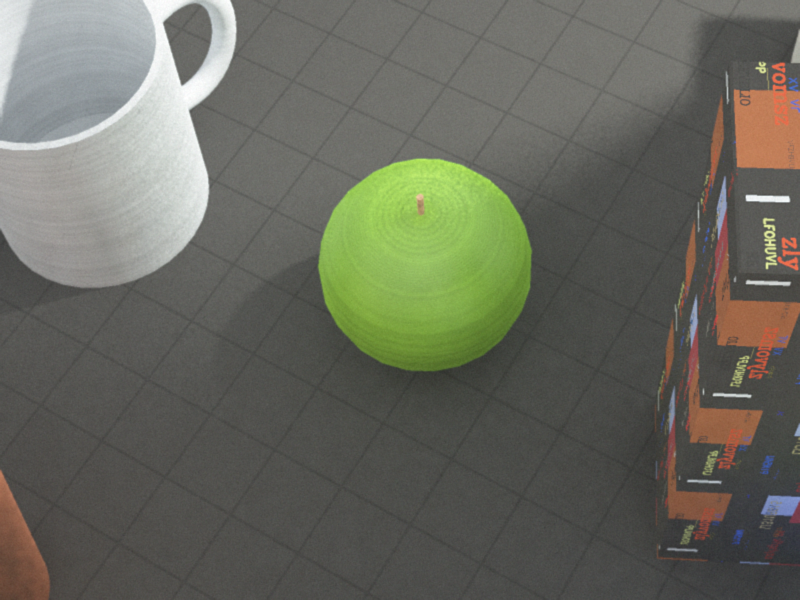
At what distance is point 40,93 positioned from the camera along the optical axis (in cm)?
63.4

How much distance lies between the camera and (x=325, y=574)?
0.55m

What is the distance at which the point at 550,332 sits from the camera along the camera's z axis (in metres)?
0.60

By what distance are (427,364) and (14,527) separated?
160mm

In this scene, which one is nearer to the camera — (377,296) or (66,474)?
(377,296)

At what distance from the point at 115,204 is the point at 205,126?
9.5 centimetres

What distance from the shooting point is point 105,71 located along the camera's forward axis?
633mm

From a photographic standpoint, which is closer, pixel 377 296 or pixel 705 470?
pixel 705 470

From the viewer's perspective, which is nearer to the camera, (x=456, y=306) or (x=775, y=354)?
(x=775, y=354)

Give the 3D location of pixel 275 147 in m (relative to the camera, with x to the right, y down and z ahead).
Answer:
(-0.054, -0.066, 0.650)

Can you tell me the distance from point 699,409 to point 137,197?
0.811ft

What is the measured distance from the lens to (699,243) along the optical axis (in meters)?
0.45

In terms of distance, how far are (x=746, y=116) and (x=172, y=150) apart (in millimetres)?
263

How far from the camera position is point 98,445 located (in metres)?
0.58

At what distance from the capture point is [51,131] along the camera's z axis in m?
0.66

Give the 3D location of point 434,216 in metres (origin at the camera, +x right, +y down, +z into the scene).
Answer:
(0.012, -0.030, 0.539)

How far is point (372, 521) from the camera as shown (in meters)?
0.56
